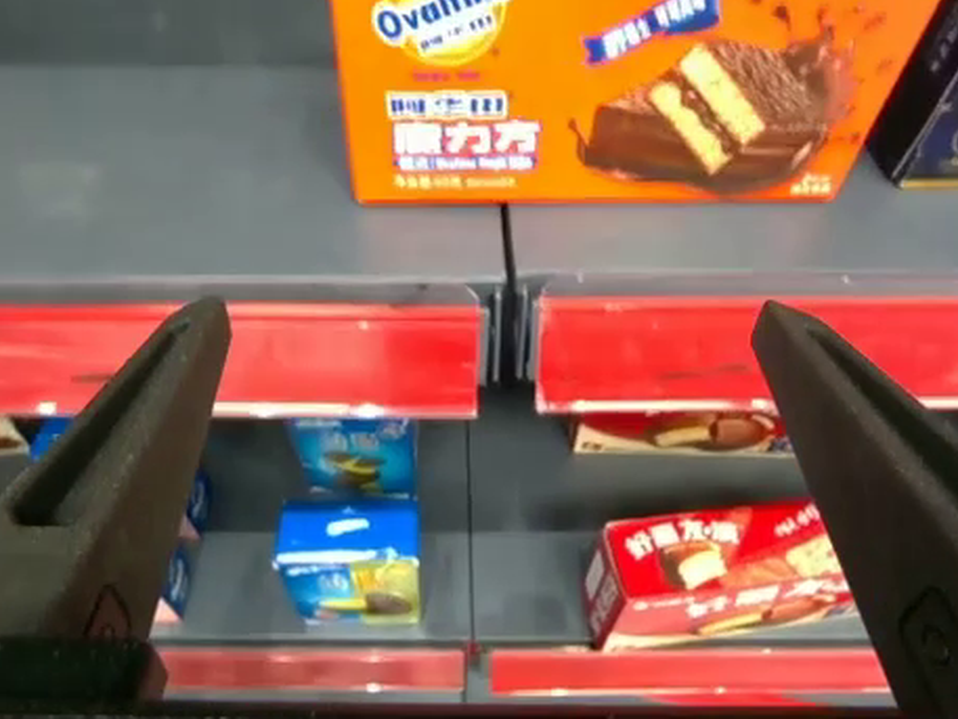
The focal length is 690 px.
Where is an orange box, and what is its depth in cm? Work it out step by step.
Position in the image: (550, 80)
Opposite edges: (342, 83), (891, 83)
Apparent size = 891 − 342 = 549 px
True size ≈ 16.9 cm
Distance from the camera = focal length × true size ÷ apparent size = 690 × 16.9 ÷ 549 = 21.2 cm
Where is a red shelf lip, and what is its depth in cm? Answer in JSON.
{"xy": [332, 359], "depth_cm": 22.4}
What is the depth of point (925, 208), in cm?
24.3
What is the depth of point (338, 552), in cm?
45.6
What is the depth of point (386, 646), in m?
0.546
